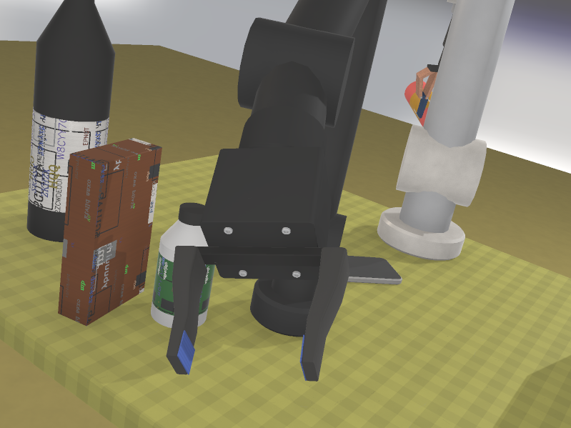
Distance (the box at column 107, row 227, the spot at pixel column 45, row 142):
19.9 cm
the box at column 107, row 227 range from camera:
61.3 cm
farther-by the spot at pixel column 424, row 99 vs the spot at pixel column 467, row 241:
33.5 cm
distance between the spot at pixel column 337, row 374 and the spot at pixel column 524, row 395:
20.2 cm
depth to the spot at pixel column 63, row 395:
144.0 cm
